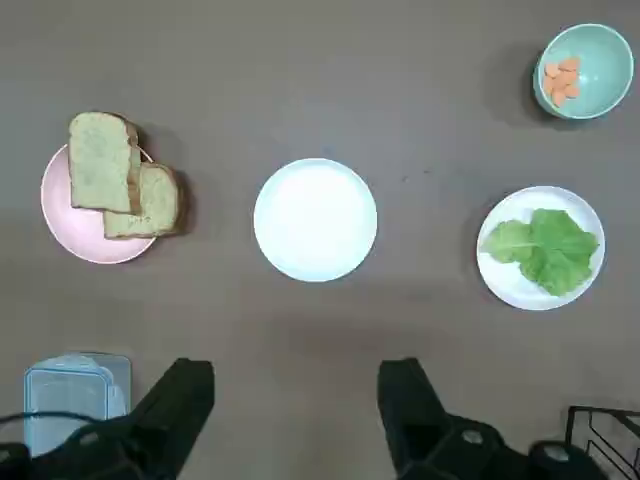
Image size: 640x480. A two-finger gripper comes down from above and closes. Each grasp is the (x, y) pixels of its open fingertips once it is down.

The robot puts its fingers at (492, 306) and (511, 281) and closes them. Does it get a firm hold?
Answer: Yes

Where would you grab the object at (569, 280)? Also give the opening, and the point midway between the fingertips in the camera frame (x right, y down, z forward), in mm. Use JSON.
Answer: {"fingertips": [[494, 303], [508, 283]], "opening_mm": 37, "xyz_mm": [273, 75, 590]}

